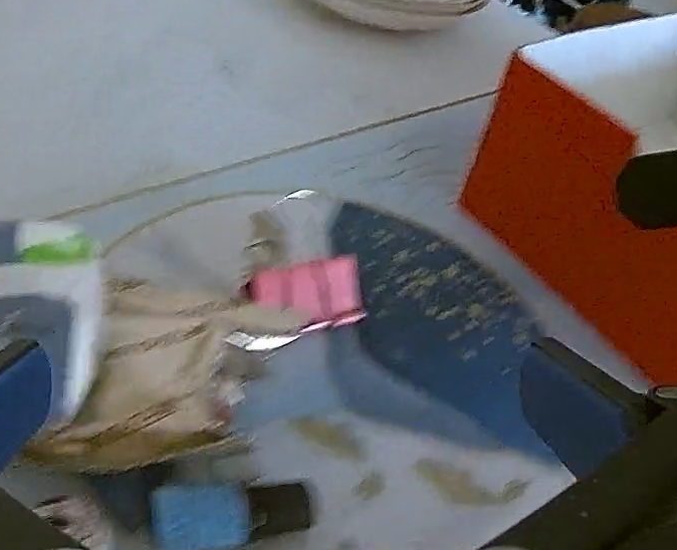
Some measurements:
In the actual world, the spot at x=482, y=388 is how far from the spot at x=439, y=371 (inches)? 0.9 in.
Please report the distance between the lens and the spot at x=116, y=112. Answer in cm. 44.1 cm.
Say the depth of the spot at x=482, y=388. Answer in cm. 35.0 cm.
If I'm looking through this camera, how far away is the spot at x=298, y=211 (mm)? 412 mm.
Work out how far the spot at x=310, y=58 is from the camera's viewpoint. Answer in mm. 537 mm.
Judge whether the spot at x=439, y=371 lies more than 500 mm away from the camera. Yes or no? No.
